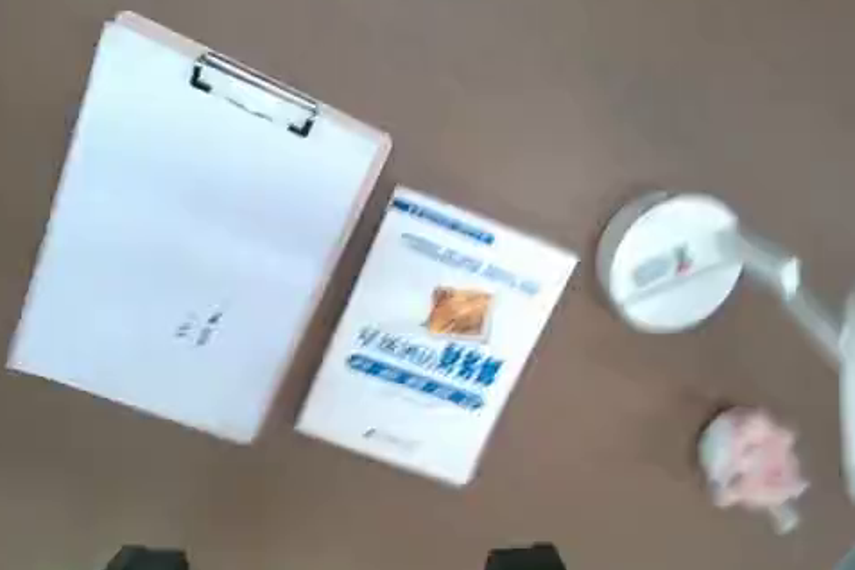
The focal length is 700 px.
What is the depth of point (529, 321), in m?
0.614
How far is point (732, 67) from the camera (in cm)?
55.9
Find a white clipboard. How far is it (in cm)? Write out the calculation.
Pixel: (214, 189)
Opposite edges: (109, 398), (254, 72)
Apparent size = sqrt((254 - 109)**2 + (398 - 72)**2) = 357 px
Actual size ~ 30.9 cm
Distance from the camera = focal length * actual size / apparent size = 700 * 30.9 / 357 = 60.6 cm
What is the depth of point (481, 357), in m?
0.626
